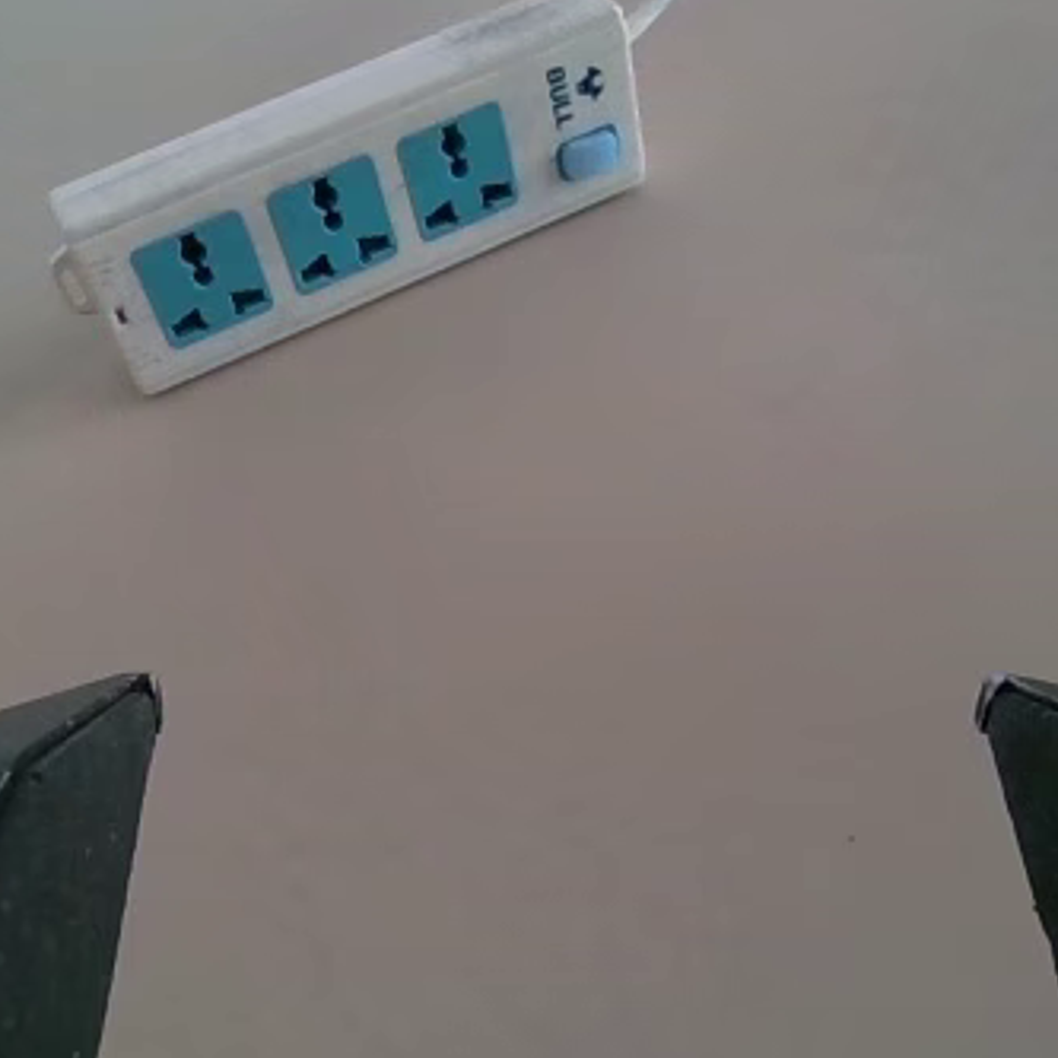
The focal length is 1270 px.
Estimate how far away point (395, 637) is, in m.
0.29
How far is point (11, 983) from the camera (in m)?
0.07
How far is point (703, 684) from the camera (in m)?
0.27
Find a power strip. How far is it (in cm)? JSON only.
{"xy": [347, 189], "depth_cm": 35.1}
